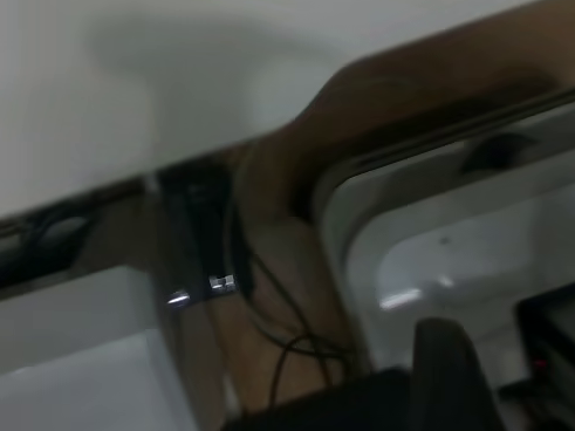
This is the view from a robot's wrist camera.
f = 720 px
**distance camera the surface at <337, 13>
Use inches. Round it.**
16 in.

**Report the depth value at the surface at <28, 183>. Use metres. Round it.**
0.41 m.

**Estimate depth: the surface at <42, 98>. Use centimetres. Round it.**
40 cm.

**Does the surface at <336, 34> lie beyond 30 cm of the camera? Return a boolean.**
True

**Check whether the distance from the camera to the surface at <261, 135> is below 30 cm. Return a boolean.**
False

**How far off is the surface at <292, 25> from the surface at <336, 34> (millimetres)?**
26 mm.

